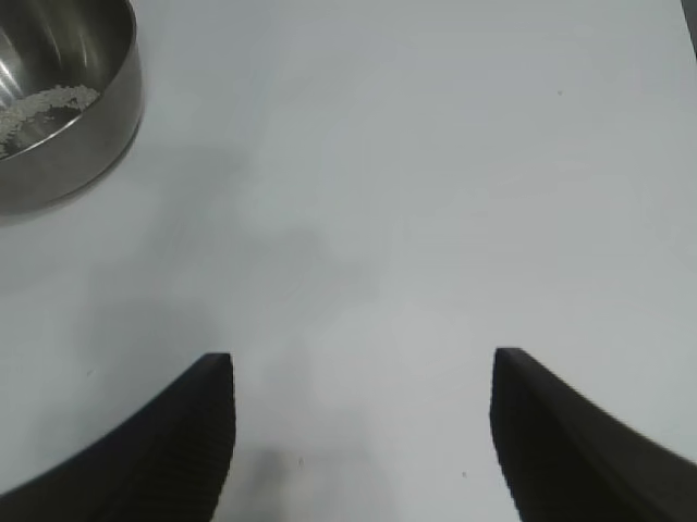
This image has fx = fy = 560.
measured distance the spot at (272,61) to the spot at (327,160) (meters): 0.103
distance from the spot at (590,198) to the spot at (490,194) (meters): 0.064
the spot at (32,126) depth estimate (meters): 0.378
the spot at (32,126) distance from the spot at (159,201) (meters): 0.112
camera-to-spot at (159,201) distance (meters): 0.349
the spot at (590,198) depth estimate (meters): 0.360
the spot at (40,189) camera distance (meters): 0.314
